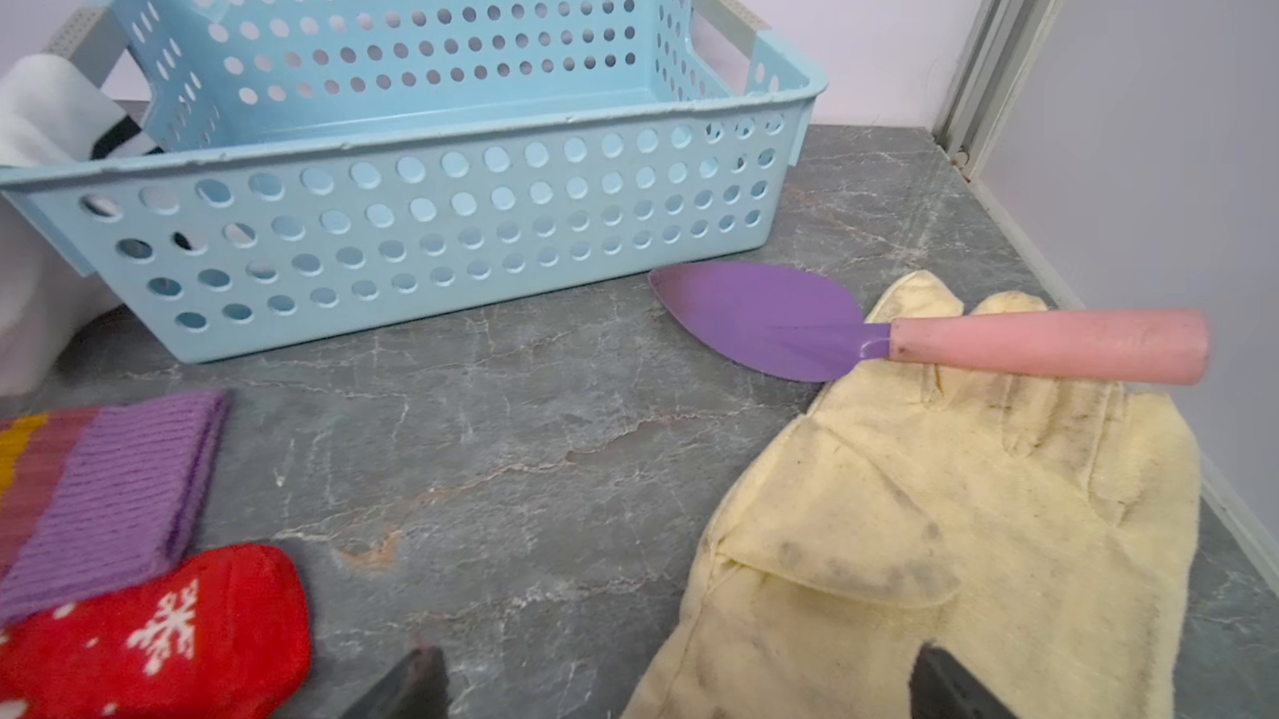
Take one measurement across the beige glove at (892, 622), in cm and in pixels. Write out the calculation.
Real span ~ 14.7 cm
Edge pixels: (681, 609), (1178, 640)
Apparent span = sqrt((1178 - 681)**2 + (640 - 609)**2) = 498 px
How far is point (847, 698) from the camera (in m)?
0.15
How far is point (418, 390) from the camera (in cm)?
21.9
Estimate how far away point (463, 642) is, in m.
0.16
